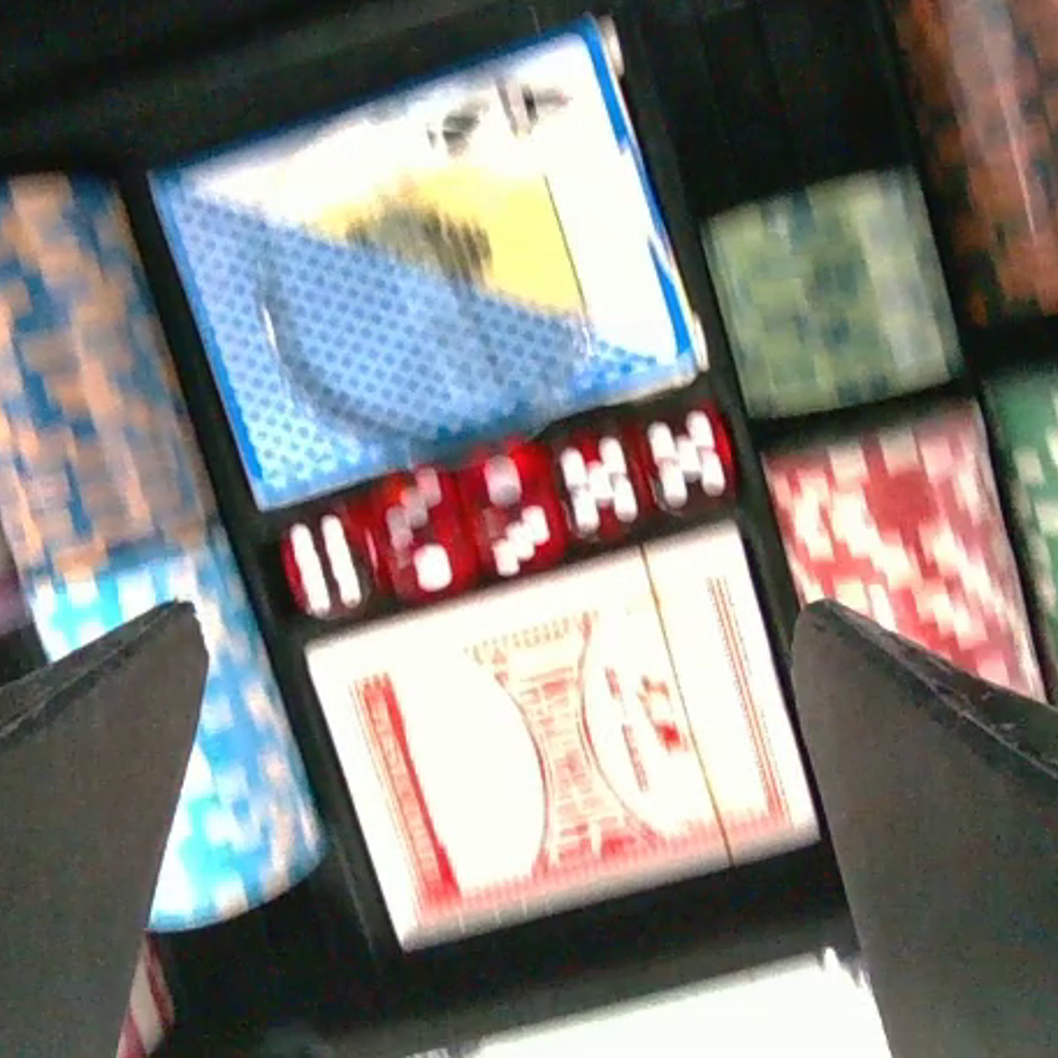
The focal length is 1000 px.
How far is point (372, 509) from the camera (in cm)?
19.7
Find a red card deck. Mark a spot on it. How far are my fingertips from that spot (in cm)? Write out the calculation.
Where the fingertips would meet: at (492, 623), depth ≈ 14.9 cm
Red card deck: at (551, 736), depth ≈ 20.2 cm
Forward = object depth - fingertip depth = 20.2 - 14.9 = 5.3 cm
Right of the fingertips ≈ 1.1 cm
Down from the fingertips ≈ 2.9 cm
Distance = √(forward² + right² + down²) = √(5.3² + 1.1² + 2.9²) = 6.1 cm
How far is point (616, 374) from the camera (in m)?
0.191
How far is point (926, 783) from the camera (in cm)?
10.1
